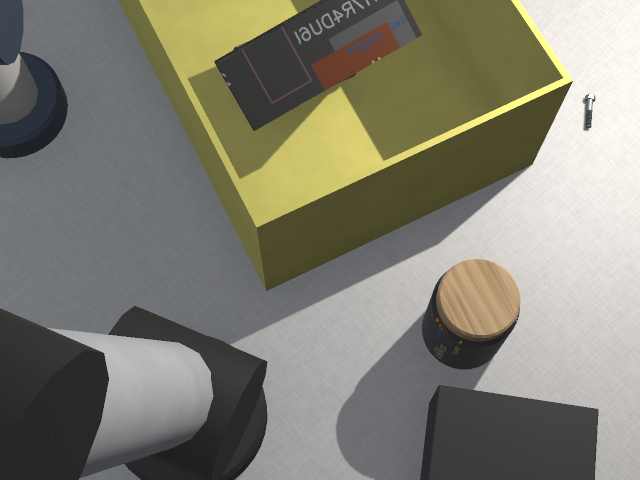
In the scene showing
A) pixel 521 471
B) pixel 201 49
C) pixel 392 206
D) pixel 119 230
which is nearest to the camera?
pixel 521 471

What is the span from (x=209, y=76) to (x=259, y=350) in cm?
29.9

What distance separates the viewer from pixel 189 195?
992 mm

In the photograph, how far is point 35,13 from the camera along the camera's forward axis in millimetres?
1066

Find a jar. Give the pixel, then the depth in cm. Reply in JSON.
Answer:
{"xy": [470, 313], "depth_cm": 83.6}

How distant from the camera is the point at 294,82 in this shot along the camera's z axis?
0.87 m

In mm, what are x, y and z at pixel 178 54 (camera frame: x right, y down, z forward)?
(-150, -196, 1046)

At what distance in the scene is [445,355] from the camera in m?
0.90

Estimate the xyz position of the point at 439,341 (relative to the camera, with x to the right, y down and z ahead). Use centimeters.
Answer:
(10.6, 9.0, 88.1)

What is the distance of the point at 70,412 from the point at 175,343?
38.7cm

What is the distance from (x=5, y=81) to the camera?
91.9 centimetres

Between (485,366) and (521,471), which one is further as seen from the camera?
(485,366)

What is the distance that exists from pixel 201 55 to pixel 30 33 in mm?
186

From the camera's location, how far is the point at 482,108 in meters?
1.02

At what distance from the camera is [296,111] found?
1.02m

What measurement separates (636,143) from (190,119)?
0.46 m

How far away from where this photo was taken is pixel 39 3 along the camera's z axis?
107.1cm

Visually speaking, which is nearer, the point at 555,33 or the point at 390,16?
the point at 390,16
